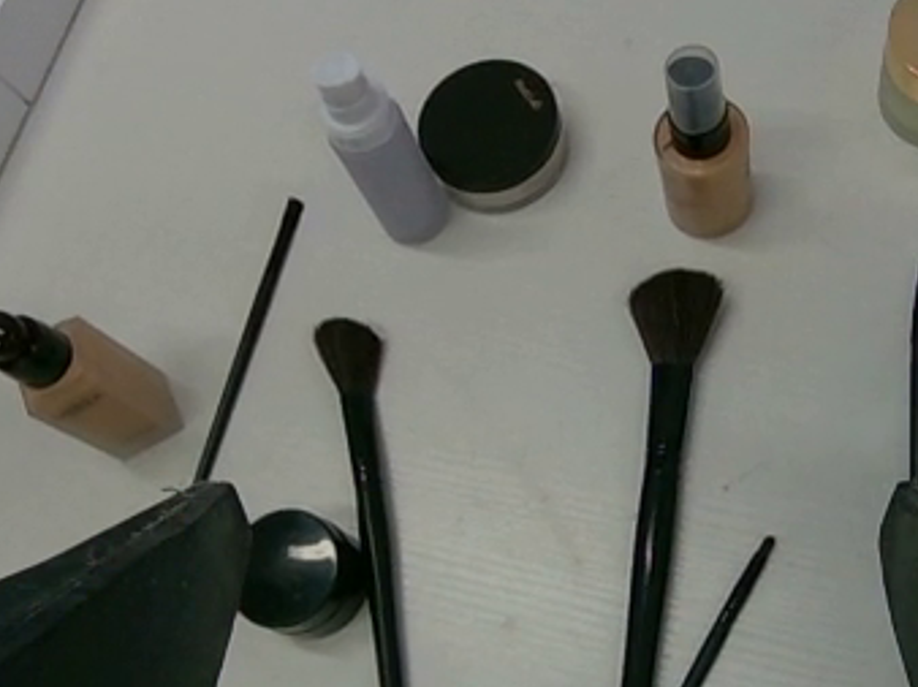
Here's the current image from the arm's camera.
> Drawing a vertical divider line midway between the tan bottle at [699, 158] and the black compact at [498, 134], which side of it is the black compact at [498, 134] on, right or left?
left
> If the arm jogs its gripper a bit to the left in the camera image, does that move it toward or away from the grey bottle at [376, 153]?
toward
> From the camera's angle, does the beige bottle at [90, 381] head right if it's pushed at the black compact at [498, 134]?
yes
> In image coordinates where y increases downward, which object has the bigger y value: the beige bottle at [90, 381] or the black compact at [498, 134]?
the beige bottle
> Held up as a printed transparency and seen from its reverse side, which side of the grey bottle at [376, 153] would the beige bottle at [90, 381] be on, left or right?
right
> In a left-right mirrored copy of this photo, which side shows the tan bottle at [699, 158], left or right?
left
